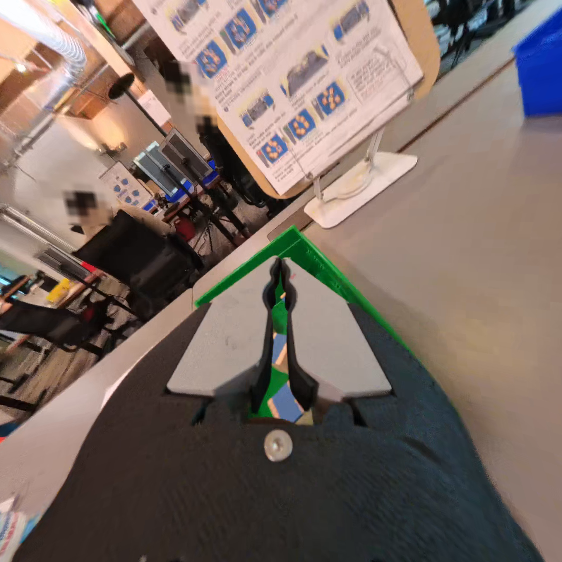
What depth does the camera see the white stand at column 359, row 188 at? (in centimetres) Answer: Its depth is about 50.8 centimetres.
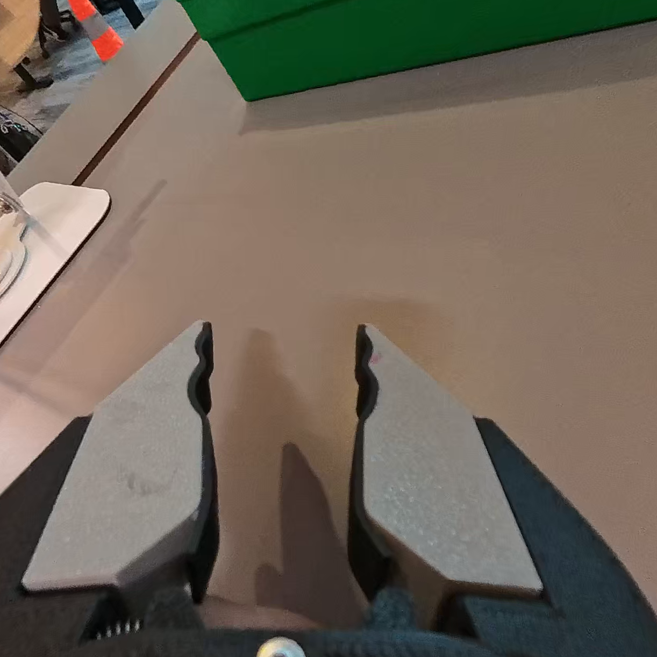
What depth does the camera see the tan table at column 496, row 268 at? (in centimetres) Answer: Its depth is about 19.3 centimetres.
